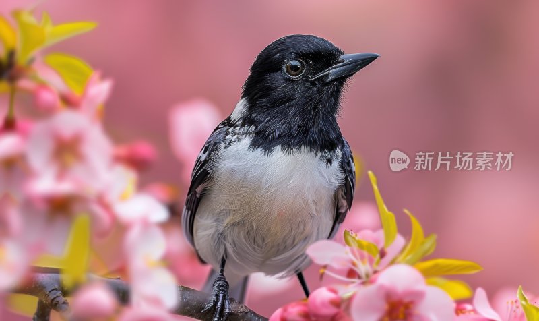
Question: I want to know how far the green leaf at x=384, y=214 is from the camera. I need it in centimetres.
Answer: 30.7 centimetres

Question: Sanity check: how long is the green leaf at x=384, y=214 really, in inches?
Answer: 1.0 inches

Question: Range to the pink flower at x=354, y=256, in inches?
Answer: 12.5 inches

